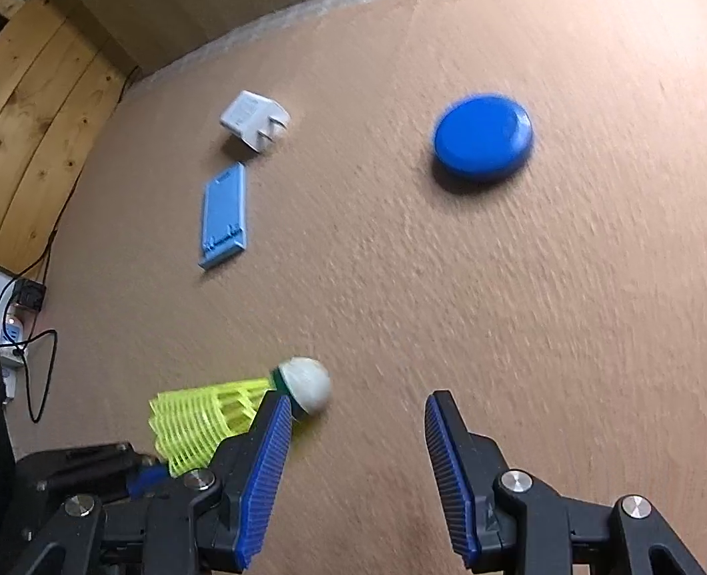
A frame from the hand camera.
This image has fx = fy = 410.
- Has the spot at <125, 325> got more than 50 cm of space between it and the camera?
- No
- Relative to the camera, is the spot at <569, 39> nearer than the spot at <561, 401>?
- No
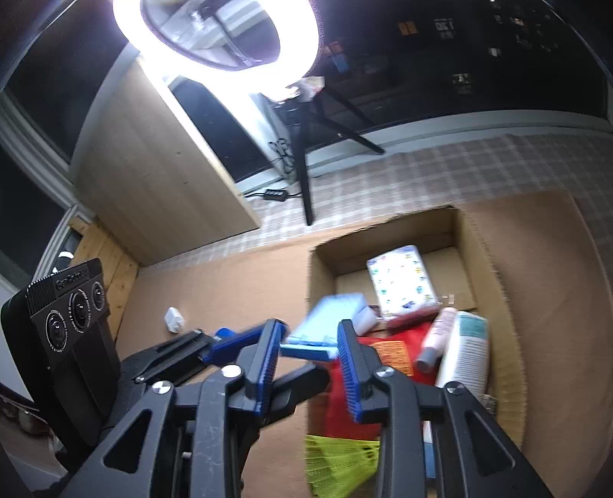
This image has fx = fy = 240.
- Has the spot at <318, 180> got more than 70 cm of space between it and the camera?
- No
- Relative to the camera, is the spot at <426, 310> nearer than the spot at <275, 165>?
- Yes
